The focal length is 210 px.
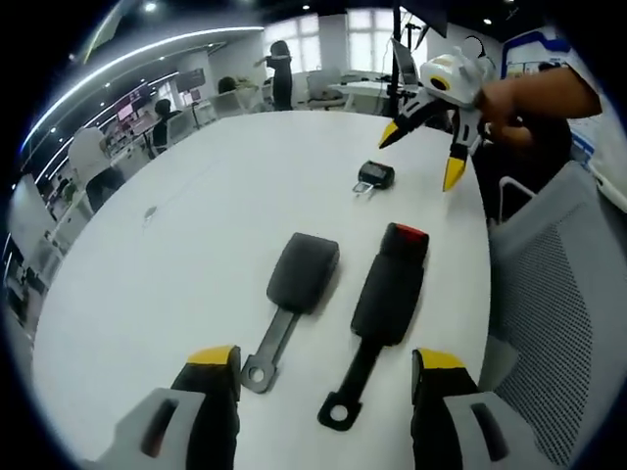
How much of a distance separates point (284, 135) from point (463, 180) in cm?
45.2

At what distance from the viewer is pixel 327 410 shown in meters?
0.127

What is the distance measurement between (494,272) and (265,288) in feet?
0.978

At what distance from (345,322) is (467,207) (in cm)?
27.9

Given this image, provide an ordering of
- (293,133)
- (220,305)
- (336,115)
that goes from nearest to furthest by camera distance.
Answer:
(220,305), (293,133), (336,115)

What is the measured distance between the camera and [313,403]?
5.27 inches

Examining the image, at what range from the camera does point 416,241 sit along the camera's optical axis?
0.200 meters

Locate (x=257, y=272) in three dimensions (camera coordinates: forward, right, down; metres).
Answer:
(0.219, -0.073, 0.025)

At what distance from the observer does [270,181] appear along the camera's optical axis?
33.3cm

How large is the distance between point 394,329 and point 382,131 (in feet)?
1.774

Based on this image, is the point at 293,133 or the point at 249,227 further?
the point at 293,133

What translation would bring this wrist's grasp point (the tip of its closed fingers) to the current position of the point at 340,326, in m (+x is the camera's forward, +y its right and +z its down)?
(0.063, 0.011, 0.010)

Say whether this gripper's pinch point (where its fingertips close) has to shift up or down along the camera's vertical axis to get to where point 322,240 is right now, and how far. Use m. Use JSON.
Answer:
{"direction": "up", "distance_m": 0.068}

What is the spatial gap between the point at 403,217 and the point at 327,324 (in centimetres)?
17.4

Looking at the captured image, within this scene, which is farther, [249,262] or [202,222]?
[202,222]

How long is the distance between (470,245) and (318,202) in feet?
0.727

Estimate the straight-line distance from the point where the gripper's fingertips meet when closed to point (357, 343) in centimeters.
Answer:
6.2

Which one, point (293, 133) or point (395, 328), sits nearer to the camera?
point (395, 328)

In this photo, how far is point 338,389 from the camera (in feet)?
0.464

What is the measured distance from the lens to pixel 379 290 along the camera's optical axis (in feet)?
0.559

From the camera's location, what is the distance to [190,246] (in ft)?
0.806

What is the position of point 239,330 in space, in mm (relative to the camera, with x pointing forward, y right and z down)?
(177, -80, 76)

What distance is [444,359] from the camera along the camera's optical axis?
0.270 ft

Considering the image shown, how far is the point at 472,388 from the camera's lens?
5.7 centimetres

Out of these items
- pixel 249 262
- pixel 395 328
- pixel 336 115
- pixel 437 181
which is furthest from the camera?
pixel 336 115

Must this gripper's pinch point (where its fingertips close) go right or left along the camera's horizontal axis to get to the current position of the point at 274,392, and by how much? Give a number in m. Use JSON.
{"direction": "left", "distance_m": 0.044}

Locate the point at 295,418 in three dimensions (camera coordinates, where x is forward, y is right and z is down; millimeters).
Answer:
(125, -22, 133)
